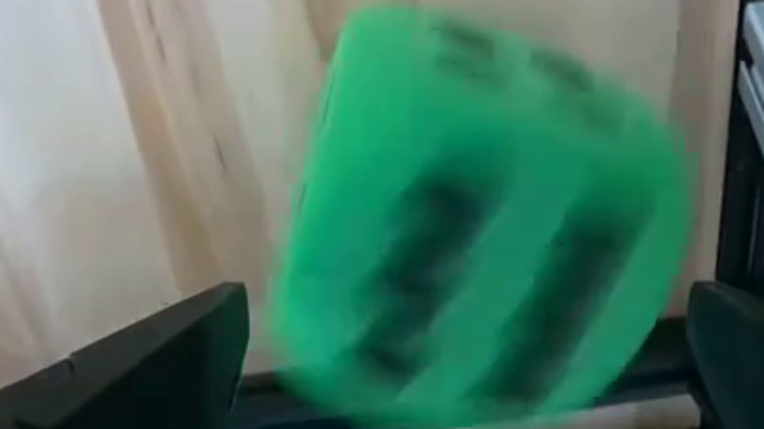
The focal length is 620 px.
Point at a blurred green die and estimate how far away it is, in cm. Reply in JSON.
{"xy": [481, 220], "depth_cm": 11.9}
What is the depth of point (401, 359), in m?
0.13
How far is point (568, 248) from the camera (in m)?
0.12
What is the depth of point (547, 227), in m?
0.12
